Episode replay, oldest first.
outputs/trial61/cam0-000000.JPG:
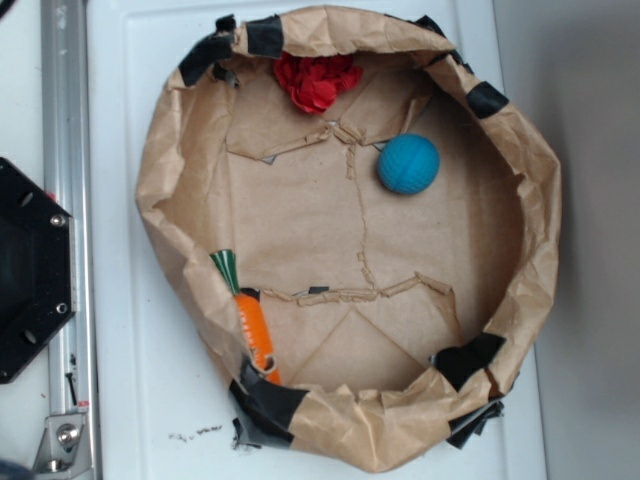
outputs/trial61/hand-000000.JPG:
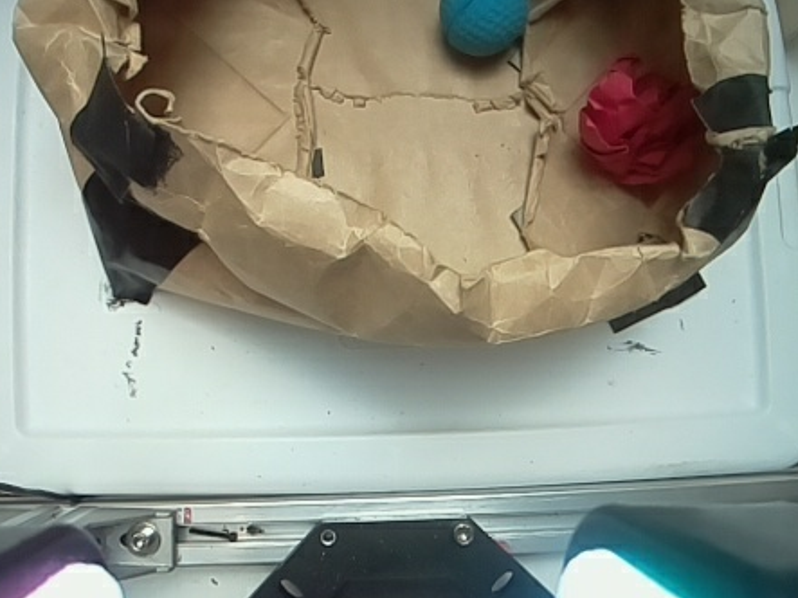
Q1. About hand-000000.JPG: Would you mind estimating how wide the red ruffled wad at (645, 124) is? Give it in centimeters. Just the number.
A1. 5.5

